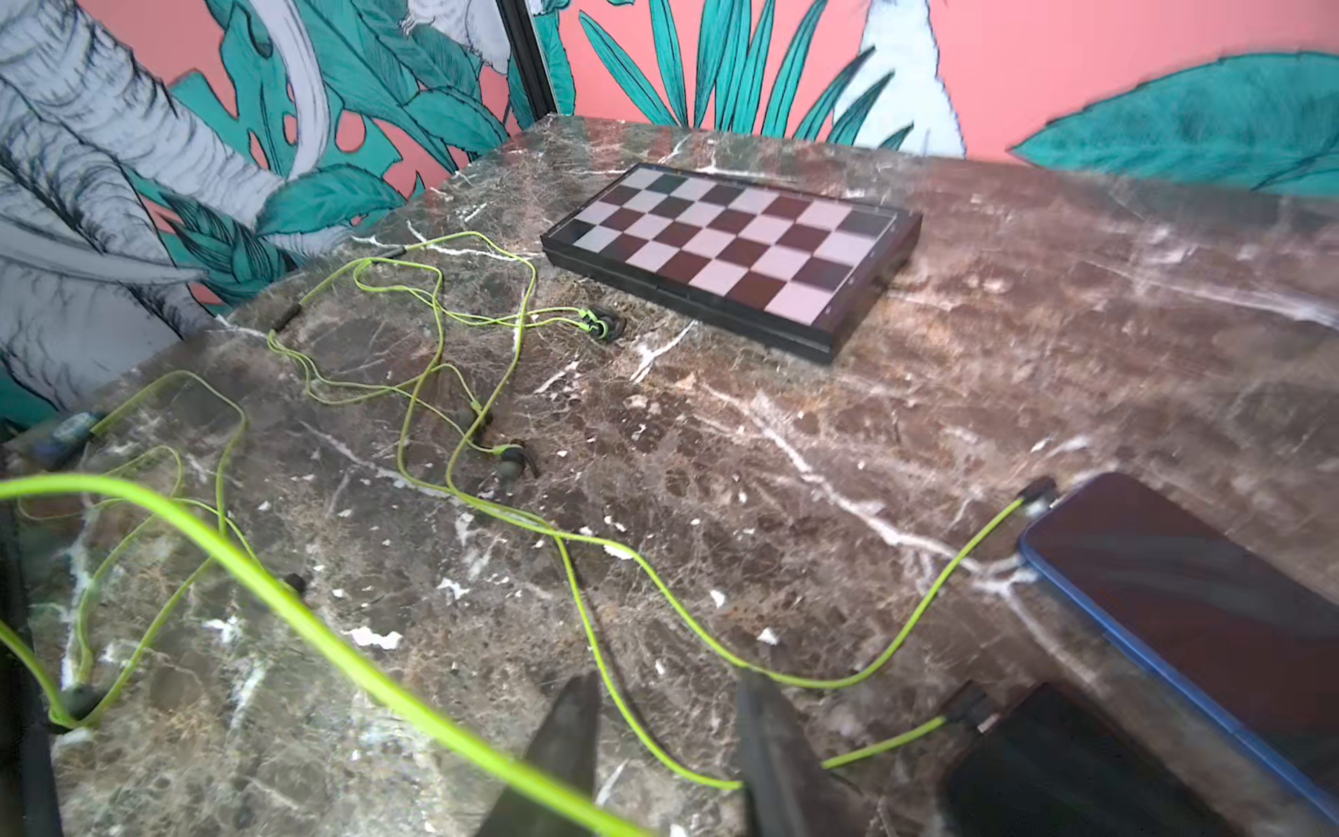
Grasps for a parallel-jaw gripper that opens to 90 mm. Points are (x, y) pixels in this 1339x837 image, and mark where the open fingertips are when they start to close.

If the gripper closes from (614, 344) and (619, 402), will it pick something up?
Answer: No

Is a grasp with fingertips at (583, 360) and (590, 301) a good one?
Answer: Yes

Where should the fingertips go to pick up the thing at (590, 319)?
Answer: [[596, 352], [608, 303]]

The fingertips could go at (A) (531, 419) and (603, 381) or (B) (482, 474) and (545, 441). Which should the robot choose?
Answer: B

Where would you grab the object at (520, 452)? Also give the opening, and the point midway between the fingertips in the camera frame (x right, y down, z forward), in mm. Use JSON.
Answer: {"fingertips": [[487, 480], [545, 444]], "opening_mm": 41, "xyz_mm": [-93, 19, 298]}

